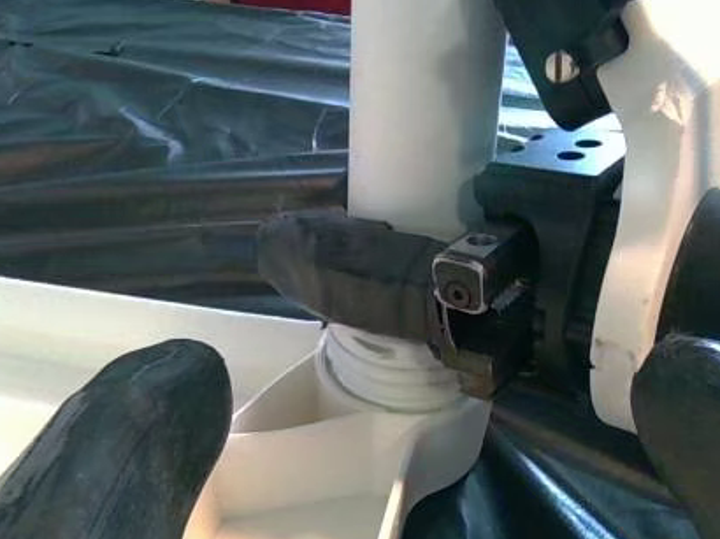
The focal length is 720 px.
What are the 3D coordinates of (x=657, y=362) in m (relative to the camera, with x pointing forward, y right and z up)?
(0.094, 0.040, -0.013)

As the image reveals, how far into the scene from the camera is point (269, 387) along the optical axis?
0.18m

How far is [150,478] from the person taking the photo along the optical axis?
7.2 cm

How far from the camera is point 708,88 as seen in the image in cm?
12.1

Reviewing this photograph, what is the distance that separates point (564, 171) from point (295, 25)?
0.45 m

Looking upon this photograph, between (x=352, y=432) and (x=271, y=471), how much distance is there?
2.3 cm

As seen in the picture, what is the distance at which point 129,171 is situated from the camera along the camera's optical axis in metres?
0.34

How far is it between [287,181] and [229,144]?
0.161ft

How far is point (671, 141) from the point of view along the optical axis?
12.4 centimetres

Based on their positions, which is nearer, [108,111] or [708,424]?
[708,424]

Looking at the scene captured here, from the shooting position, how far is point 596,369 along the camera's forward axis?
0.432ft

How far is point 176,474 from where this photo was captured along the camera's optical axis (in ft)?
0.26

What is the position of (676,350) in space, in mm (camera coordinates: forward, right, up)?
(91, 41, -11)

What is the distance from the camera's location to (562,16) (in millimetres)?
120

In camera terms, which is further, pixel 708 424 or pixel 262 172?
pixel 262 172

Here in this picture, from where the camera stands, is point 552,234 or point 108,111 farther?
point 108,111

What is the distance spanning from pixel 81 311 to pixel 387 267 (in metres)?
0.11

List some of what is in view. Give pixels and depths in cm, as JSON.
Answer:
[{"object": "white round plastic leg", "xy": [424, 90], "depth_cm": 14.1}]
